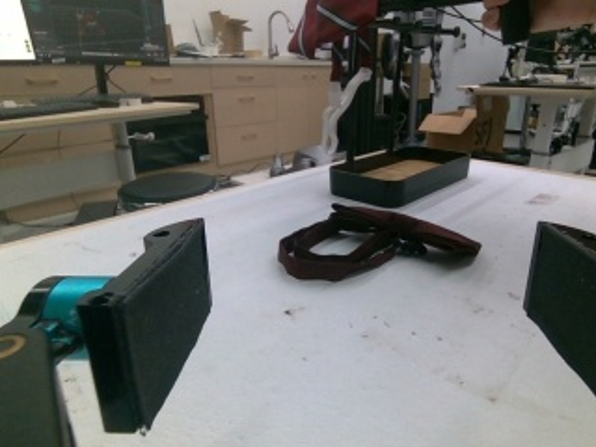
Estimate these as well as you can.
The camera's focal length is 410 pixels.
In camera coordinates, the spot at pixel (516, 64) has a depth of 7.4 feet.
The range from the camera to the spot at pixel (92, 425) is 0.6 feet.
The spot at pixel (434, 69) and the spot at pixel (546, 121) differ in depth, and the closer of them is the spot at pixel (546, 121).
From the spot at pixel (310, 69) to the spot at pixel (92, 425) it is 11.5 feet.
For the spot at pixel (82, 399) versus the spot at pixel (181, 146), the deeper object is the spot at pixel (181, 146).
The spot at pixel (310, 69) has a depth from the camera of 11.2 feet.
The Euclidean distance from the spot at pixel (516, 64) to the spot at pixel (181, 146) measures 7.2 feet.
